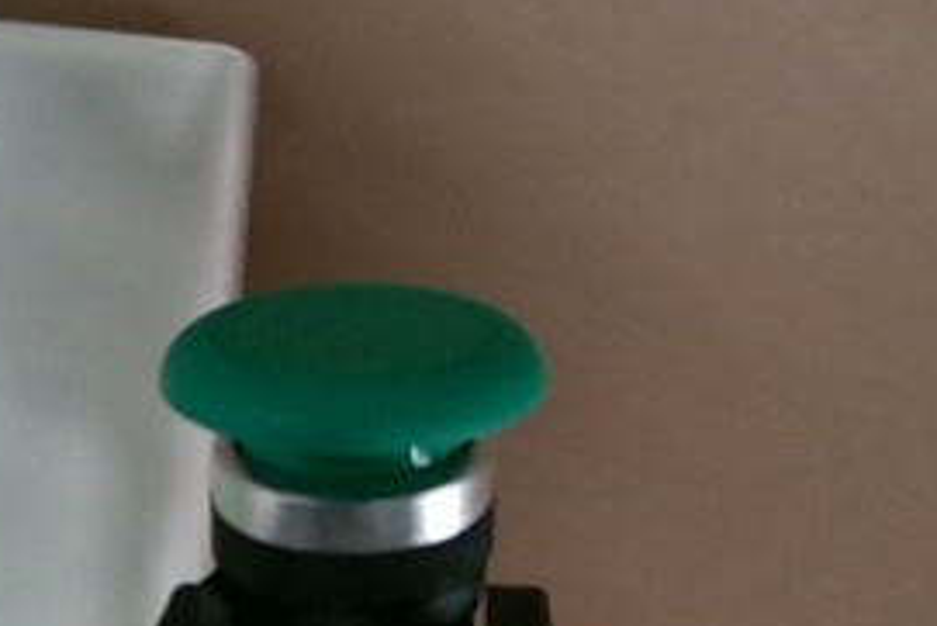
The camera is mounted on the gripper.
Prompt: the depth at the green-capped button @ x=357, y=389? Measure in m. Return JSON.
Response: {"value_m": 0.135}

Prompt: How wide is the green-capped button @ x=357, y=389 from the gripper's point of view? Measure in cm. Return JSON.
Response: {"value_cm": 3.9}

